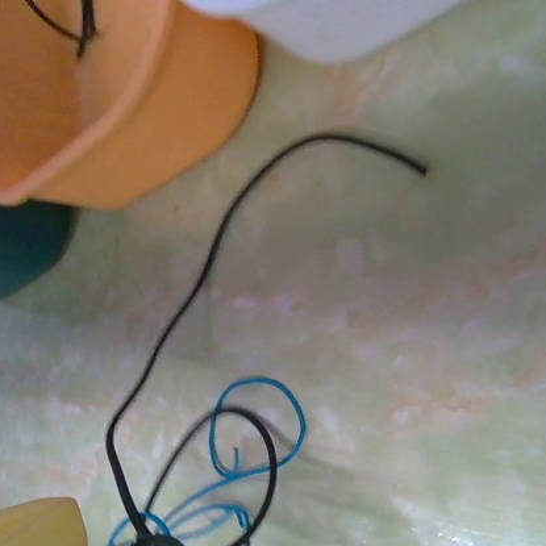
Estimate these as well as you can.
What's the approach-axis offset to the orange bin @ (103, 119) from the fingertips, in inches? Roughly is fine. That'd be 6 in.
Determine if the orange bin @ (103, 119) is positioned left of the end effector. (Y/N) Y
